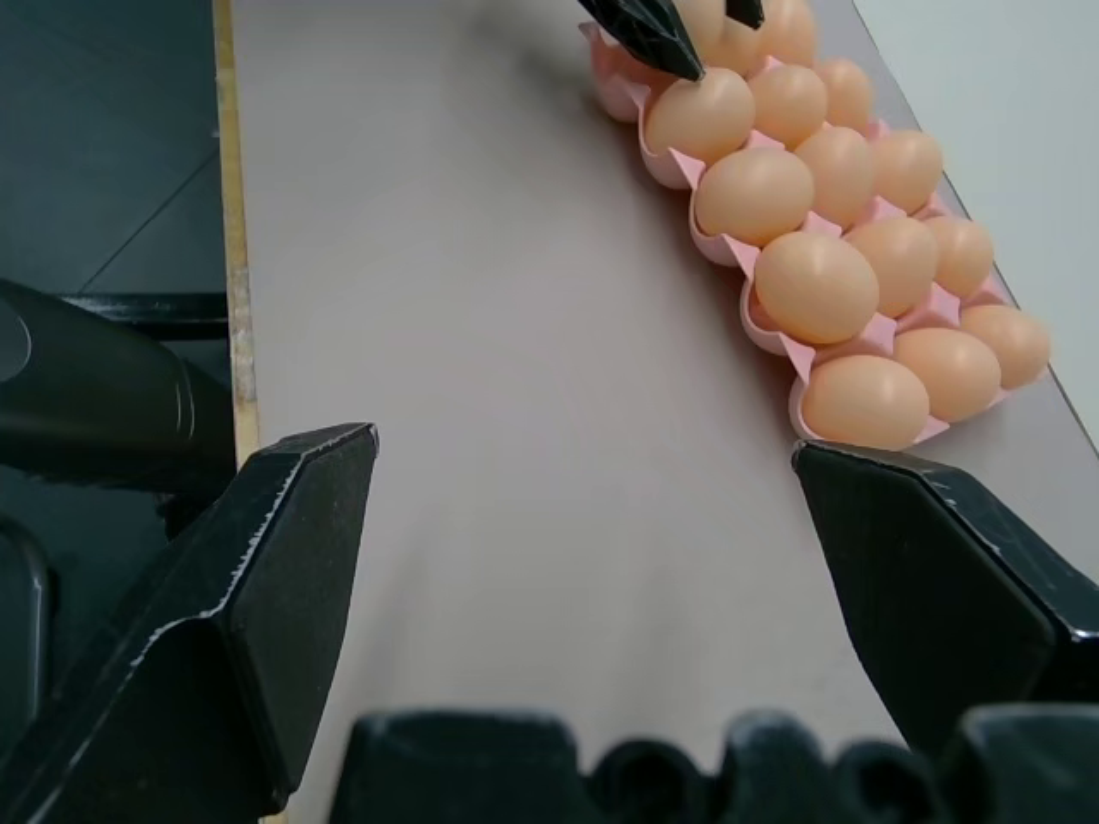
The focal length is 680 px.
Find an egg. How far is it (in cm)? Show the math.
Location: (814, 282)
Endpoints: (771, 242), (859, 330)
Size in the image = sqrt((859 - 771)^2 + (330 - 242)^2) = 124 px
Real size ≈ 4.7 cm
Distance from the camera = focal length * real size / size in the image = 680 * 4.7 / 124 = 25.8 cm
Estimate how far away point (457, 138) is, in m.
0.29
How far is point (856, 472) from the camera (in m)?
0.09
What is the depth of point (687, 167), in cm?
27.4
